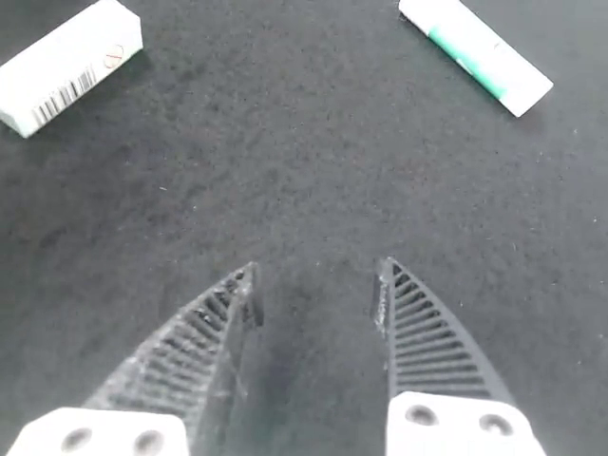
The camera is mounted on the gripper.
Depth reading at the small white eraser box seen at 69,67, in inches? Tell me briefly.
The depth is 5.9 inches.
Tell me how far it is between point 404,368 and point 591,116. Use inches. Tell me briefly.
The distance is about 7.8 inches.
How far into the scene is point 133,408, counting from the camera, in inches? Tell me briefly.
That's 3.2 inches.
How far is point 99,228 from me, looking through this camera, in inches? Tell me briefly.
About 5.7 inches from the camera.
Find the distance between point 544,272 and the camera. Use inches. Tell me briefly.
7.0 inches.
What distance separates point 591,116 from the camera, in inches? Tell me briefly.
Roughly 8.6 inches from the viewpoint.
